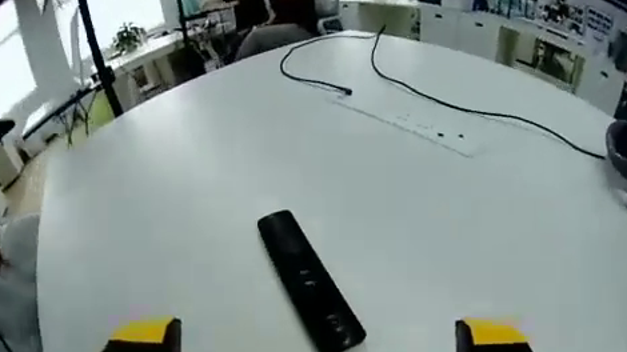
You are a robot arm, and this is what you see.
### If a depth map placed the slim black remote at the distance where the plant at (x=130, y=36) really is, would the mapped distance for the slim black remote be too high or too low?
too high

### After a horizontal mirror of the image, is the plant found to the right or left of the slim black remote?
right

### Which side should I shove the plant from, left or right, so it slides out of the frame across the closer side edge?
right

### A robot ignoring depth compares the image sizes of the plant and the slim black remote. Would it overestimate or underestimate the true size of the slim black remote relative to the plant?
overestimate

